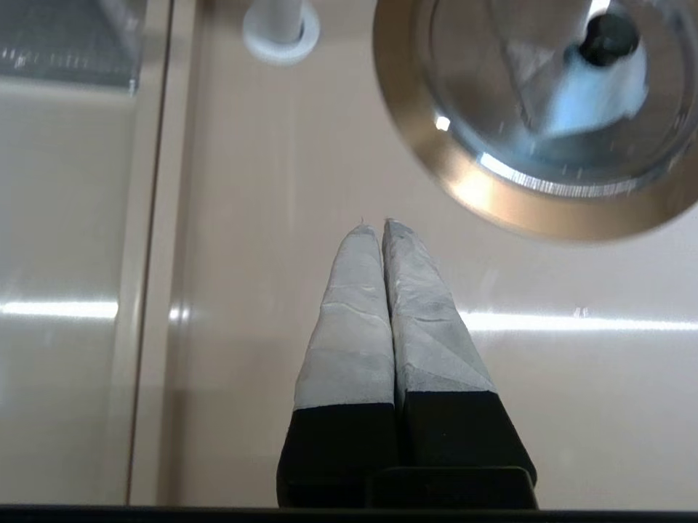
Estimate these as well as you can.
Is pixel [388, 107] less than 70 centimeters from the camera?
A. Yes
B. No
A.
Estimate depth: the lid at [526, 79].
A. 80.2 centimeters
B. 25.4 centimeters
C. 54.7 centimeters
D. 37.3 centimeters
D.
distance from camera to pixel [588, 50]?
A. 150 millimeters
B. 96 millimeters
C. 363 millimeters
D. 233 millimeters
C.
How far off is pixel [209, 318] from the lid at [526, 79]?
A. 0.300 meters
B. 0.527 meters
A.
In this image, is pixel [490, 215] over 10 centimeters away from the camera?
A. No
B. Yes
B.
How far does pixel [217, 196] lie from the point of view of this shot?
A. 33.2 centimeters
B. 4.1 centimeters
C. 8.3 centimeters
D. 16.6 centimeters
A.
